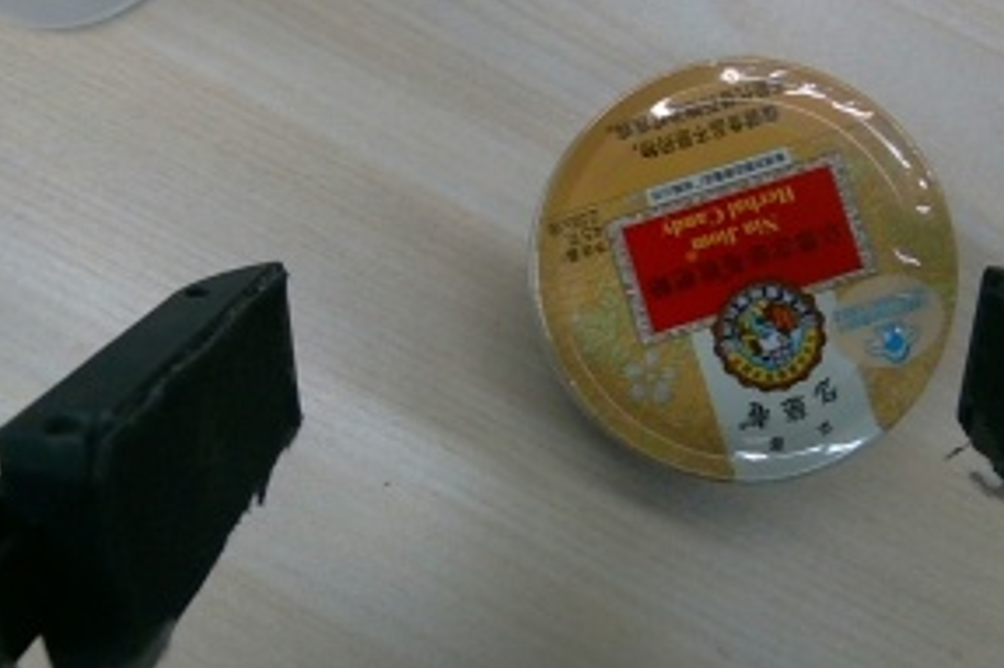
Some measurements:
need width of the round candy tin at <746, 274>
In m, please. about 0.068 m
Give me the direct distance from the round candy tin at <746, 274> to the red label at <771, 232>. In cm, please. about 0.8 cm
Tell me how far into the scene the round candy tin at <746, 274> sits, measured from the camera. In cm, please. about 12.4 cm
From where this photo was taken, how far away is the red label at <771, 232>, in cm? about 12.4 cm
